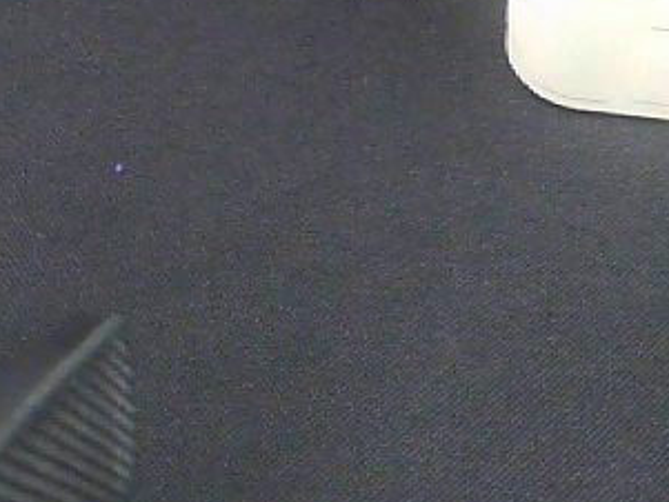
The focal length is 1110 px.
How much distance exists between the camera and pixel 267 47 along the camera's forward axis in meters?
0.46

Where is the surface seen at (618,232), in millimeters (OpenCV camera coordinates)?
(105, -6, 406)

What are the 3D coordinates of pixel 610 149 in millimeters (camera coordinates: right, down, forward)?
(107, -39, 425)

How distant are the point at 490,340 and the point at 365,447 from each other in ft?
0.18

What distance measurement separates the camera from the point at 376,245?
0.41 m

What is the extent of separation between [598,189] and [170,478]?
0.599 ft

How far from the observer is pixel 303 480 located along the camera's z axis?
36.4cm

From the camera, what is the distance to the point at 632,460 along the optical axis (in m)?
0.36

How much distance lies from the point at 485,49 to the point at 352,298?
0.13 meters

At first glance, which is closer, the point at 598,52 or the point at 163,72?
the point at 598,52

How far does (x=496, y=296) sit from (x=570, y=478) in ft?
0.22

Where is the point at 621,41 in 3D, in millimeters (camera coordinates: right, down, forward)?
(103, -75, 389)

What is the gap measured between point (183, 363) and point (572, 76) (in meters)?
0.18

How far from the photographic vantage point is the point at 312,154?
1.402 ft

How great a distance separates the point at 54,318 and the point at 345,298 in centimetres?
9.7

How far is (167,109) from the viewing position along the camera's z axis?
44.0cm

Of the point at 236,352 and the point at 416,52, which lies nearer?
the point at 236,352

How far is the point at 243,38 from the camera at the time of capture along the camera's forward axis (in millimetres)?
458

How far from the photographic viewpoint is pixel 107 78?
0.45 m

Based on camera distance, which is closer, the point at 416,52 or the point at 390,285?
the point at 390,285

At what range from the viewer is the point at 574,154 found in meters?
0.42
